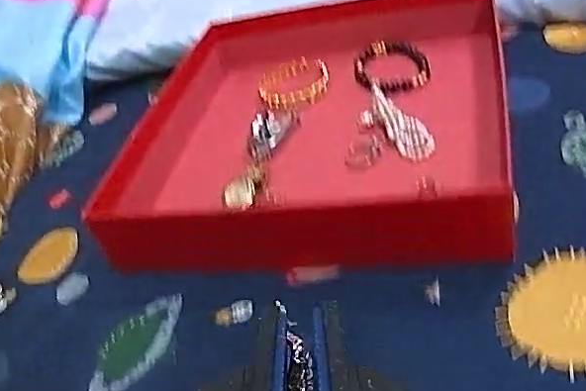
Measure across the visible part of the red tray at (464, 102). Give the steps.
Actual span ≈ 25.2 cm
Edge pixels: (127, 141), (506, 121)
Apparent span = sqrt((506 - 127)^2 + (141 - 121)^2) = 380 px
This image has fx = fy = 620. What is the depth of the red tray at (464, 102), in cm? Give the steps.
Depth = focal length * actual span / apparent span = 620 * 25.2 / 380 = 41.1 cm
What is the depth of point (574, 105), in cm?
37.2
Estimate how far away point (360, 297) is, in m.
0.307
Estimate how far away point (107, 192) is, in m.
0.366
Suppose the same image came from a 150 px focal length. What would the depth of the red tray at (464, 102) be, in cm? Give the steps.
Depth = focal length * actual span / apparent span = 150 * 25.2 / 380 = 9.9 cm
